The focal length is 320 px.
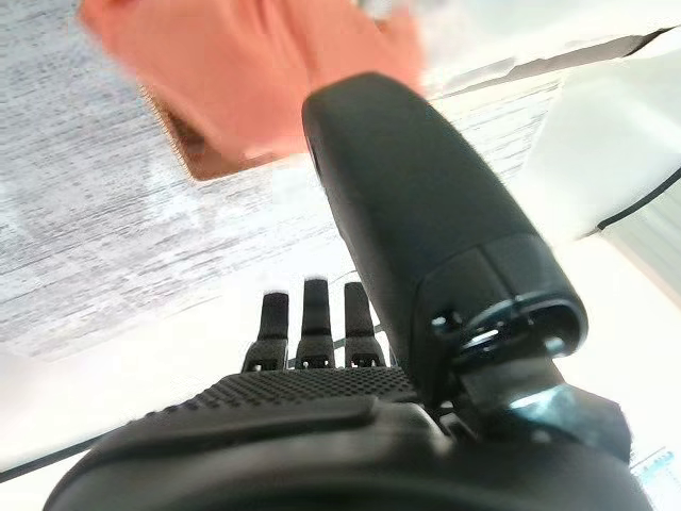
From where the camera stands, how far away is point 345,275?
1873mm

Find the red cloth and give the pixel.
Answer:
[246, 75]

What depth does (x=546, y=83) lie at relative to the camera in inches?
49.27
